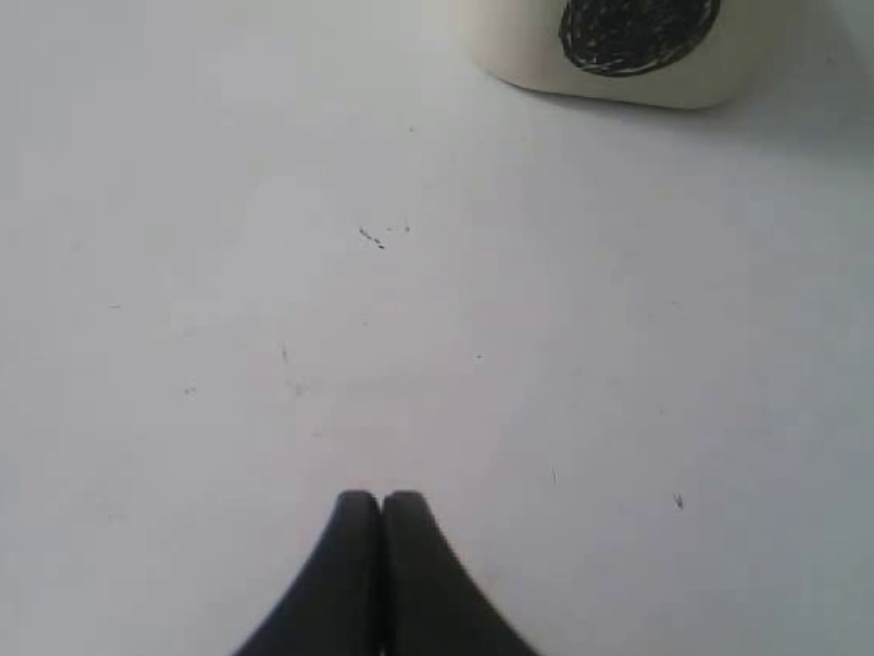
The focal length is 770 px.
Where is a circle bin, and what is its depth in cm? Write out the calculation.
Location: (623, 47)
Edge pixels: (471, 54), (760, 54)
Span in the image = 760 - 471 = 289 px
Actual span ≈ 13.6 cm
Depth = focal length * actual span / span in the image = 770 * 13.6 / 289 = 36.2 cm
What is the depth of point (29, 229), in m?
0.30
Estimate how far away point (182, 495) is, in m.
0.24
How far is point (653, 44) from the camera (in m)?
0.36
